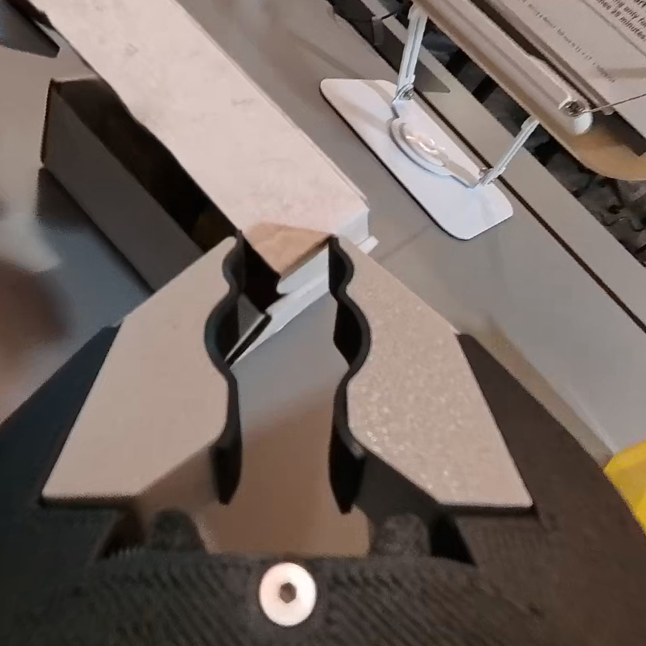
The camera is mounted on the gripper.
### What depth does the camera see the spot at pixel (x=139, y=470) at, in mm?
around 67 mm

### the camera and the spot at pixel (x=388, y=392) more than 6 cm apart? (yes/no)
yes

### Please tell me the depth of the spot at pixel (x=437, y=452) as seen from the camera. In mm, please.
around 73 mm

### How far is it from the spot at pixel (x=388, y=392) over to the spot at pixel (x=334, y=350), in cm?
around 19.7 cm

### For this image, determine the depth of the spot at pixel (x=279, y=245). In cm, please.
around 14.2 cm

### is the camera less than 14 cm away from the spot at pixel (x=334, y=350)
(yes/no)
no

